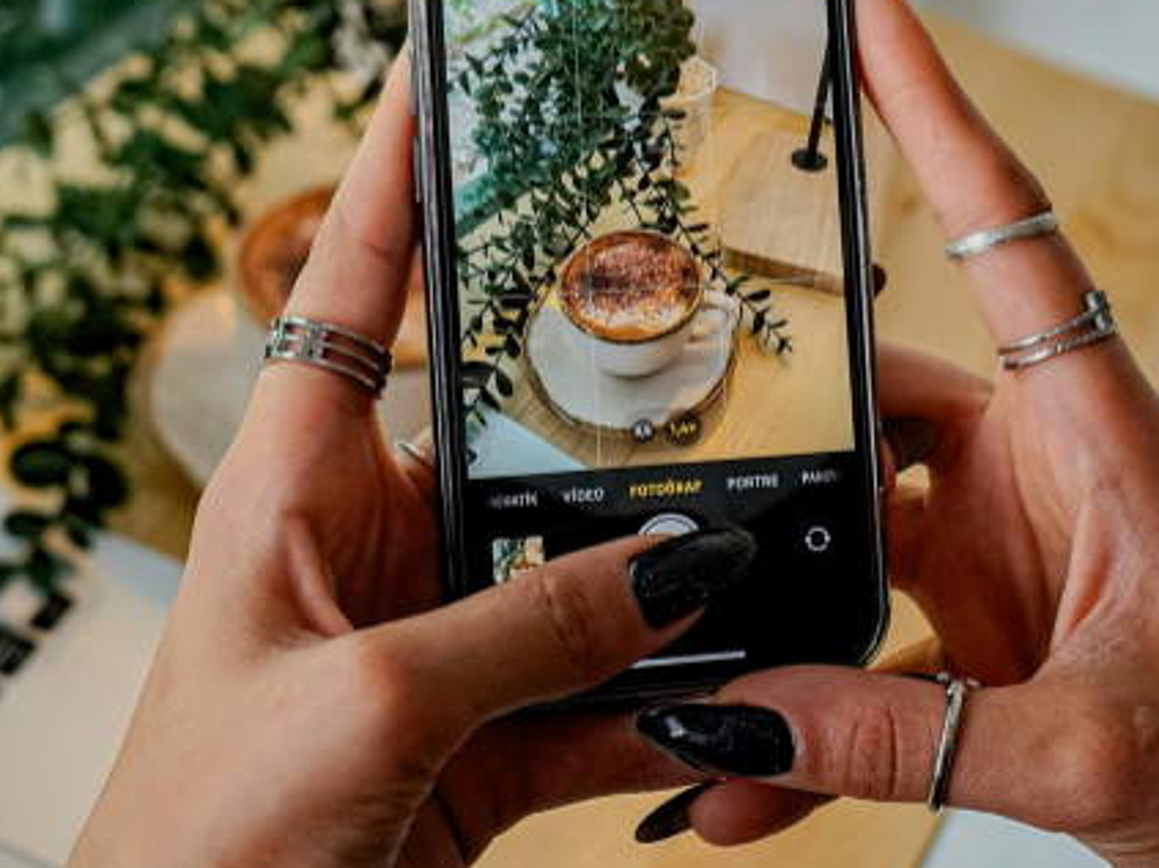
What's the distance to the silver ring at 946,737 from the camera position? 29.9 centimeters
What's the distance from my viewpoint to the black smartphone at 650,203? 33.4 centimeters
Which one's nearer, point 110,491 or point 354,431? point 354,431
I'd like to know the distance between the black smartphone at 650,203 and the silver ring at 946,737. 9.9 centimeters
